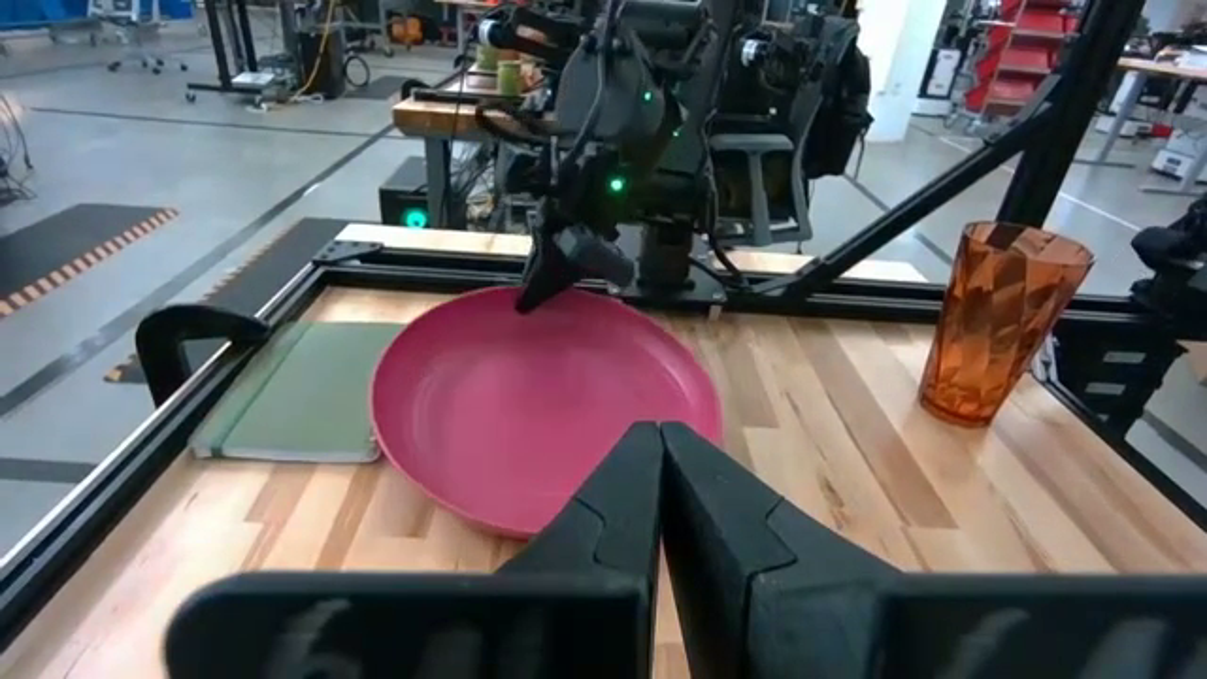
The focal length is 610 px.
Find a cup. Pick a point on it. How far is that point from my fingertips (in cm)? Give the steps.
Where the fingertips would meet: pixel (664, 451), depth ≈ 11.0 cm
Cup: pixel (1021, 266), depth ≈ 44.8 cm
Ahead = object depth - fingertip depth = 44.8 - 11.0 = 33.8 cm
Right of the fingertips ≈ 29.6 cm
Down from the fingertips ≈ -7.7 cm
Straight-line distance = sqrt(ahead^2 + right^2 + down^2) = sqrt(33.8^2 + 29.6^2 + (-7.7)^2) = 45.6 cm
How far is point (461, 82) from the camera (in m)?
1.710
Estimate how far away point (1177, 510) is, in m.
0.443
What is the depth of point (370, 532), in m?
0.370
